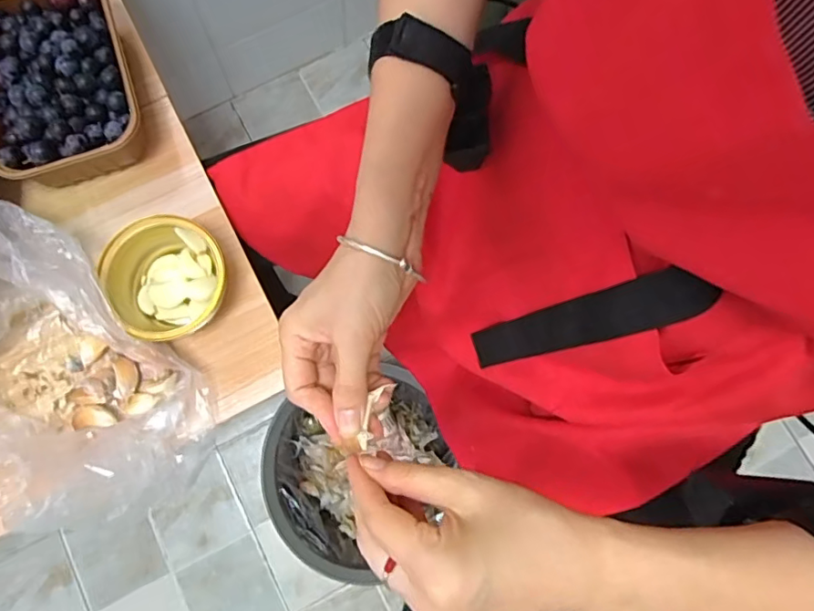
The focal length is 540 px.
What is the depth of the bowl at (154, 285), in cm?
44.8
